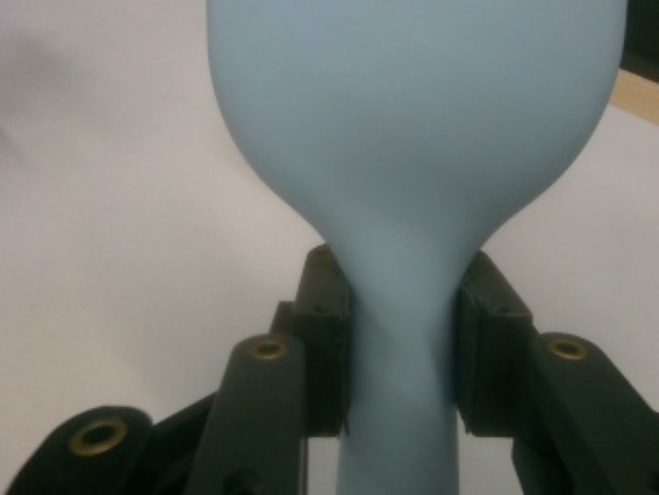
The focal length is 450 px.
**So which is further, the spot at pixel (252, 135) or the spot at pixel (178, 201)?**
The spot at pixel (178, 201).

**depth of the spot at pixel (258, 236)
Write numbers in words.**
Twenty-five centimetres.

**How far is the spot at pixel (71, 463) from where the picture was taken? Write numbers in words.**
Five centimetres.

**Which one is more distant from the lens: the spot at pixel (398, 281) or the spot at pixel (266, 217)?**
The spot at pixel (266, 217).

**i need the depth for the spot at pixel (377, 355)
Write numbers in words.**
Eight centimetres.

